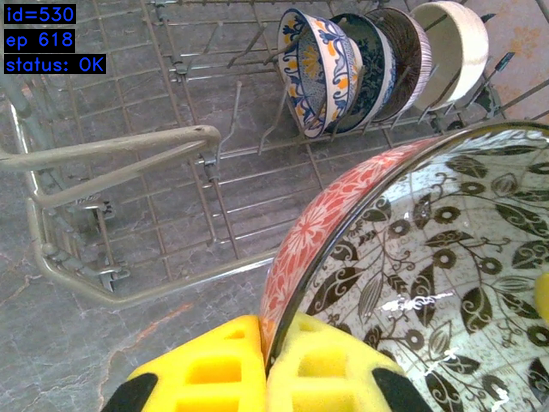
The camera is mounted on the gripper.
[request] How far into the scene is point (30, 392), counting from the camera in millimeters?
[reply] 258
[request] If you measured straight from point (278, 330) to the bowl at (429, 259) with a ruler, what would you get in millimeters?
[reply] 89
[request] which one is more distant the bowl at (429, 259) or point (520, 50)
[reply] point (520, 50)
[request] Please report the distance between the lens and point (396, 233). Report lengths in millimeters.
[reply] 128
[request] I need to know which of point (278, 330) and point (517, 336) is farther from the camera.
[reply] point (517, 336)
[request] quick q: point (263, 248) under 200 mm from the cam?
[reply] No
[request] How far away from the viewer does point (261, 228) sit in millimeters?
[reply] 353
